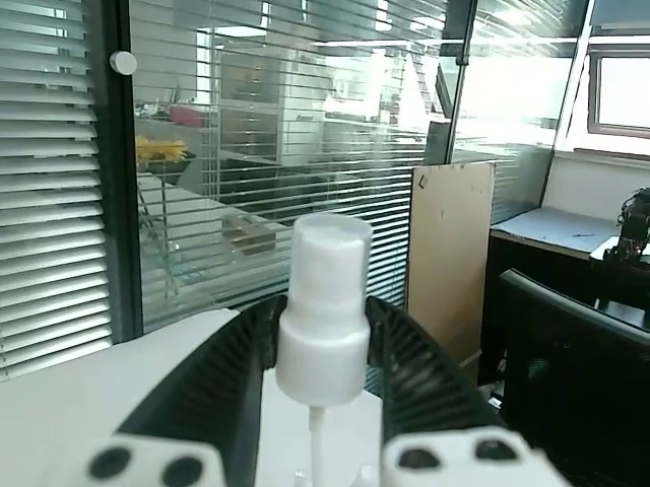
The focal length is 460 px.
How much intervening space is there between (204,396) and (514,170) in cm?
183.4

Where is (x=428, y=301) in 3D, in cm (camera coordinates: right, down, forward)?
(29.8, 17.7, 126.5)

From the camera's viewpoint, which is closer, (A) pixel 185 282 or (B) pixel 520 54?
(A) pixel 185 282

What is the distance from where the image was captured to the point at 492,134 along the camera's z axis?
1.548m

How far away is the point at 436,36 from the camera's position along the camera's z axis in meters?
1.206

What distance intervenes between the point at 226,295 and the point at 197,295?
6.9 centimetres

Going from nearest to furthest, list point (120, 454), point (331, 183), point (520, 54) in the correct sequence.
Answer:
1. point (120, 454)
2. point (331, 183)
3. point (520, 54)

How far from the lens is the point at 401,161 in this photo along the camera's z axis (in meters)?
1.222

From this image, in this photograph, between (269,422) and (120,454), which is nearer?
(120,454)

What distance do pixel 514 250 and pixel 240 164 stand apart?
135.3 centimetres

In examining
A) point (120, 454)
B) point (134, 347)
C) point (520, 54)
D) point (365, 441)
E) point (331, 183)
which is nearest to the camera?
point (120, 454)

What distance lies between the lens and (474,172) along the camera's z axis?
52.51 inches

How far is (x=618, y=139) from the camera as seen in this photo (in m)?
1.915

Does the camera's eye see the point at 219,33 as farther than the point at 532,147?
No

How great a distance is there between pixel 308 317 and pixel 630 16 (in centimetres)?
222.6

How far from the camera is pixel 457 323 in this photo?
4.647ft

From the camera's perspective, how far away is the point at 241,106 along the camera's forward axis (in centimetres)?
83.9

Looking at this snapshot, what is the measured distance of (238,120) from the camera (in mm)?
842

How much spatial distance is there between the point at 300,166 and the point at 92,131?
0.425 metres

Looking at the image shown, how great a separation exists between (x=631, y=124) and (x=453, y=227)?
1123mm

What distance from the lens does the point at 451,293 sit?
134.9 cm

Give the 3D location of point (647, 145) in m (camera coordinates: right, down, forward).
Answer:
(1.324, -0.371, 1.860)

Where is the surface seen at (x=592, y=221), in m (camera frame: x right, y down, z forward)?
(1.160, -0.067, 1.966)
